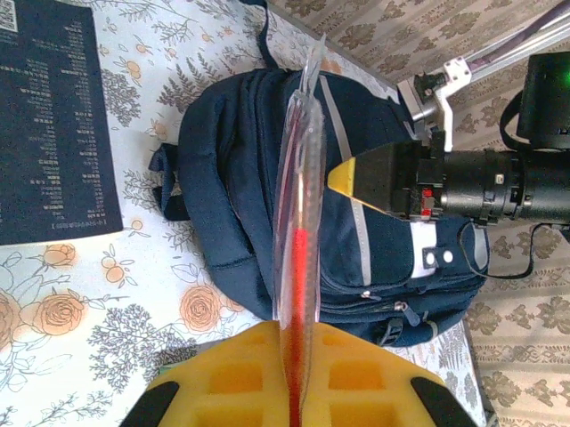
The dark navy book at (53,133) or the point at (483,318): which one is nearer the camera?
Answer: I'd say the dark navy book at (53,133).
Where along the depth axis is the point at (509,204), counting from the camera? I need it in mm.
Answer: That's 258 mm.
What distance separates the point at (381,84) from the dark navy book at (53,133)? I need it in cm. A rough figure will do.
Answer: About 64 cm, straight-line.
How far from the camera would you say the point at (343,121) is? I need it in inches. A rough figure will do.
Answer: Depth: 14 in.
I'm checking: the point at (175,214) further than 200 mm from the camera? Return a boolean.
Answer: True
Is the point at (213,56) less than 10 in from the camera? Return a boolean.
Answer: False
